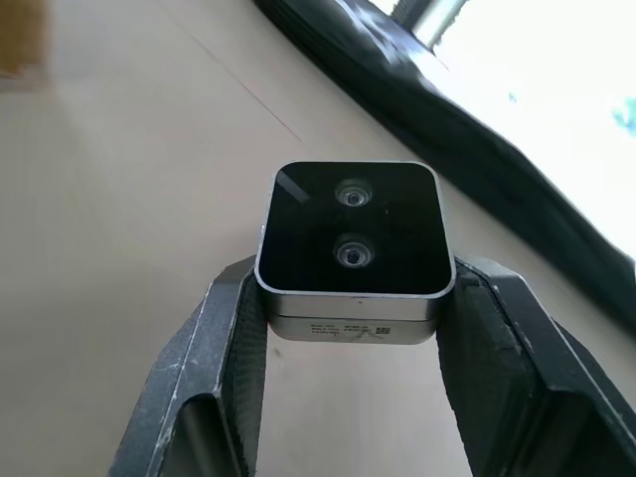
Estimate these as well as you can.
Prompt: Judging from the image, how far is point column 31, row 63 from point column 249, row 107?
1) 54 millimetres 2) 245 millimetres 3) 114 millimetres
Response: 3

Prompt: Seen from the camera, which is farther off, point column 283, row 246 or point column 232, row 445?
1) point column 283, row 246 2) point column 232, row 445
Response: 1

Prompt: Quick one: depth of point column 365, row 447?
1) 108 millimetres 2) 57 millimetres
Response: 1

Prompt: What's the range from the camera to point column 31, row 63?
1) 674 millimetres 2) 72 millimetres 3) 320 millimetres 4) 152 millimetres
Response: 4

Prompt: Need the camera-distance difference: point column 249, row 107 minus point column 540, row 338.
1) 105 millimetres 2) 307 millimetres 3) 179 millimetres
Response: 3

